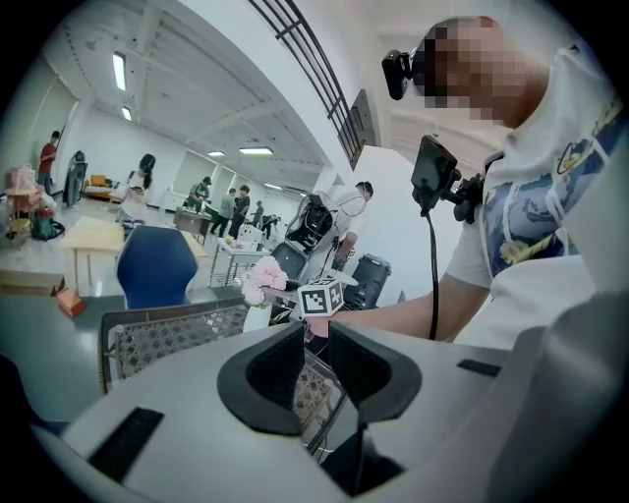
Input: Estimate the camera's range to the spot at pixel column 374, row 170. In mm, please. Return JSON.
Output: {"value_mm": 3290}
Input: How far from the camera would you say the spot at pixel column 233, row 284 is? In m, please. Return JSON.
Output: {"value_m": 1.967}
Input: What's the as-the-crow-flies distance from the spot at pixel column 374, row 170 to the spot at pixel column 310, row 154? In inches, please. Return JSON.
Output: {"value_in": 63.8}
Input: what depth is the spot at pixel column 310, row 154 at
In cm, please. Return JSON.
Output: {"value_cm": 309.7}
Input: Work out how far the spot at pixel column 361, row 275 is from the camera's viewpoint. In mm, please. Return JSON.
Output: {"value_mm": 2572}
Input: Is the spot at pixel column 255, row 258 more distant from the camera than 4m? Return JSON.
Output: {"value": false}
